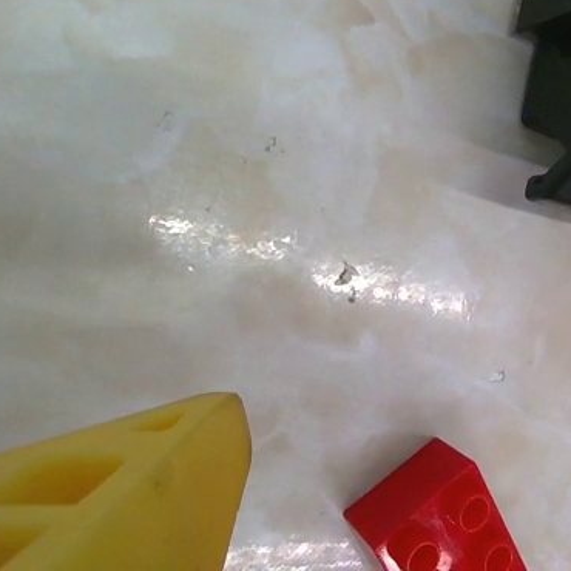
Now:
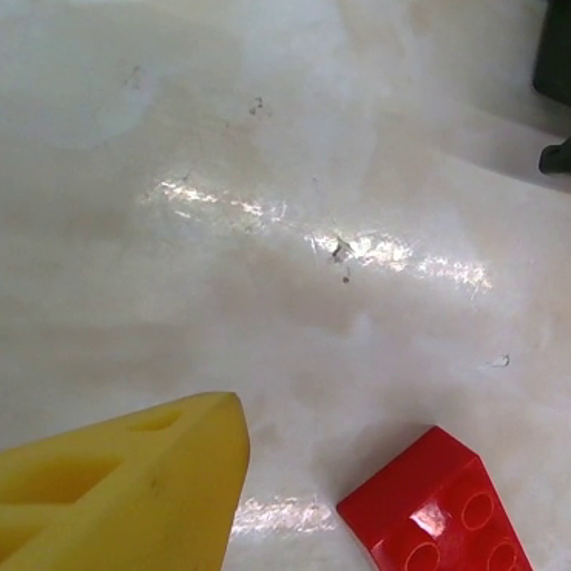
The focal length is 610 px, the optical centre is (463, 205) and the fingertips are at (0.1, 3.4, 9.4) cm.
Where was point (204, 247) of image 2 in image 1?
[224, 271]
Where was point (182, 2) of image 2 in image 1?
[207, 54]
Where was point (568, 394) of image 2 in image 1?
[562, 409]
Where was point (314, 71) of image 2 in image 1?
[321, 113]
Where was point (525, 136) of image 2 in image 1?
[515, 167]
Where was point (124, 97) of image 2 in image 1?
[156, 138]
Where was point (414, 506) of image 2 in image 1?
[415, 509]
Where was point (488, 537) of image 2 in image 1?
[485, 539]
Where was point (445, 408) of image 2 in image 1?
[445, 420]
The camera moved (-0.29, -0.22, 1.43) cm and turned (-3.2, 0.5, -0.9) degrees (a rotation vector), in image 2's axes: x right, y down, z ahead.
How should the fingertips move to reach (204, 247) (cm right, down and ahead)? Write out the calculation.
Match in image 1: (224, 271)
Lens distortion: small
Corrected for the turn = (224, 271) rotated by (3.2, -0.5, 0.9) degrees = (218, 233)
Disparity in x = 218 - 204 = 14 px
Pixels from centre = 218 - 463 = -245 px
Depth = (focal length × move right - pixels from centre × move ahead) / disparity = (610 × (-0.29) - (-245) × 1.43) / 14 = (-176.9 - (-350.35)) / 14 = 173.45 / 14 = 12.4 cm
Right of the camera = (x - centre x) × depth / focal length = (204 - 463) × 12.4 / 610 = -5.3 cm
Down from the camera = (y - centre y) × depth / focal length = (247 - 205) × 12.4 / 610 = 0.9 cm
From the fingertips = (right, down, depth) - fingertips = (-5.3, 0.9, 12.4) - (0.1, 3.4, 9.4) = (-5.4, -2.5, 3.0) cm
Between the fingers? no
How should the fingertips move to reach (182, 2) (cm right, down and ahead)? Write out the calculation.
Match in image 1: (207, 54)
Lens distortion: small
Corrected for the turn = (207, 54) rotated by (3.2, -0.5, 0.9) degrees = (199, 13)
Disparity in x = 199 - 182 = 17 px
Pixels from centre = 199 - 463 = -264 px
Depth = (focal length × move right - pixels from centre × move ahead) / disparity = (610 × (-0.29) - (-264) × 1.43) / 17 = (-176.9 - (-377.52)) / 17 = 200.62 / 17 = 11.8 cm
Right of the camera = (x - centre x) × depth / focal length = (182 - 463) × 11.8 / 610 = -5.4 cm
Down from the camera = (y - centre y) × depth / focal length = (2 - 205) × 11.8 / 610 = -3.9 cm
From the fingertips = (right, down, depth) - fingertips = (-5.4, -3.9, 11.8) - (0.1, 3.4, 9.4) = (-5.5, -7.3, 2.4) cm
Between the fingers? no
